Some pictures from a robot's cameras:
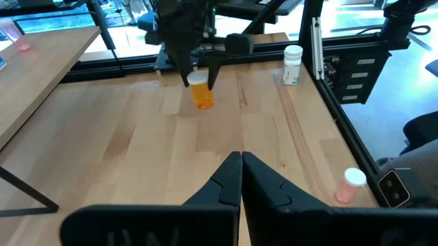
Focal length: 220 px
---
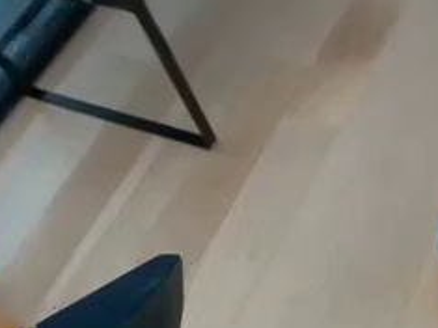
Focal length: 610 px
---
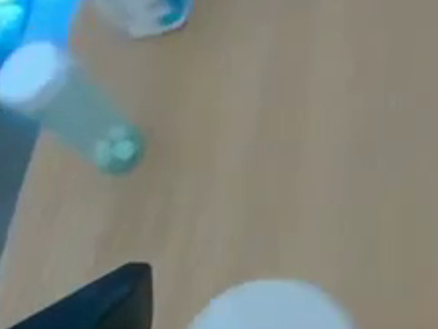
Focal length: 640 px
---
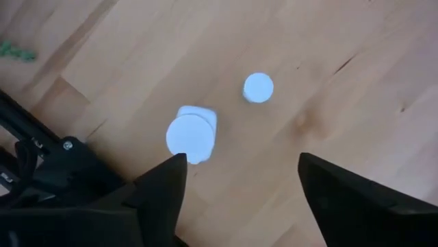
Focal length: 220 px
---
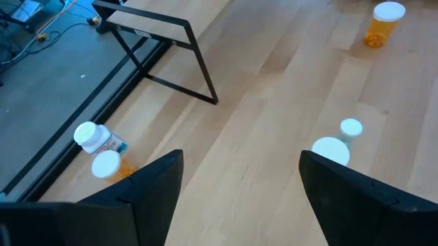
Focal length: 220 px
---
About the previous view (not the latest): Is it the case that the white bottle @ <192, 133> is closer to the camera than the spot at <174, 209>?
no
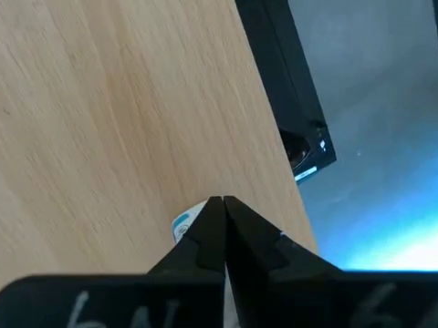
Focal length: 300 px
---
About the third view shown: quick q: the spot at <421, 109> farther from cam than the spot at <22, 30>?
no
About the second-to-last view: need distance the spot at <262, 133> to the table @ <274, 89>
9.8 centimetres
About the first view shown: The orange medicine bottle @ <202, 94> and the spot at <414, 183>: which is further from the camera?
the orange medicine bottle @ <202, 94>
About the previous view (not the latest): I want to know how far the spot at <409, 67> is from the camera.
39.1 centimetres
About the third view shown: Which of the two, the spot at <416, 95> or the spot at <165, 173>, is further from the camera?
the spot at <165, 173>
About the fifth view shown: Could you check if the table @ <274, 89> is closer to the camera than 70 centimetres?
yes
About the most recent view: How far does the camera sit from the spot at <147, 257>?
15.7 centimetres
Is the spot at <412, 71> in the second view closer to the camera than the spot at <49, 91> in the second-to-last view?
yes
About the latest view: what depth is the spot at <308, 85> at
66.4 centimetres
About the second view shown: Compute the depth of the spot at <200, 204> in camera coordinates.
44.0 centimetres
